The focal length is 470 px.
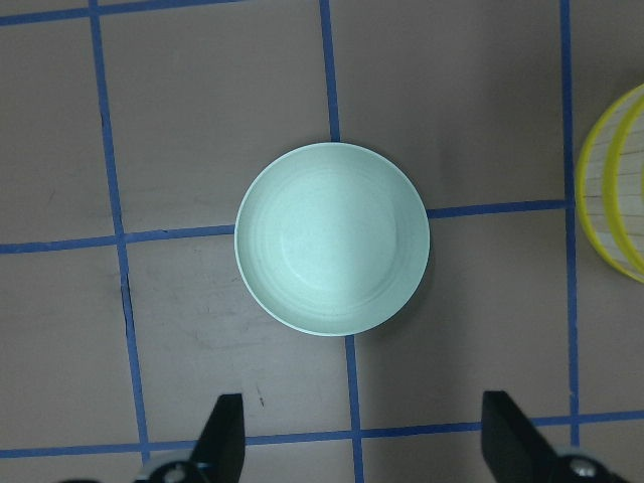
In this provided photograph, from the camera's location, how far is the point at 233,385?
0.52 metres

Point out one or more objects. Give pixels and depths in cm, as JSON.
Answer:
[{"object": "empty pale green plate", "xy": [332, 237], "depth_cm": 49.7}]

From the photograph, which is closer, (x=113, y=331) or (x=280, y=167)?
(x=280, y=167)

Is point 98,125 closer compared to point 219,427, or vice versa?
point 219,427

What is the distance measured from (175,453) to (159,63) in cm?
42.9

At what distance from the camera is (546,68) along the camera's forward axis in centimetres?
47.7

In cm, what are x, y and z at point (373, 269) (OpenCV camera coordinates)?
(5.1, 3.1, 49.9)

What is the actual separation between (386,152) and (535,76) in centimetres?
17.0

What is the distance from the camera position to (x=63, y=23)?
489 mm

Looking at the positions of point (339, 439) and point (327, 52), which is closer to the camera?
point (327, 52)

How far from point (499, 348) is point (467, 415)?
83mm

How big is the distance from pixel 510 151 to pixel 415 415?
11.95 inches

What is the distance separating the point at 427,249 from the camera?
1.565ft

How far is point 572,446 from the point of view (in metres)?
0.51

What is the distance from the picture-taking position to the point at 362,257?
0.50 m

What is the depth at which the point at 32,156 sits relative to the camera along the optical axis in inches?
19.78

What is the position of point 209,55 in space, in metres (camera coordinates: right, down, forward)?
(-0.122, -0.194, 0.487)

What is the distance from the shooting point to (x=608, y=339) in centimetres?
50.2
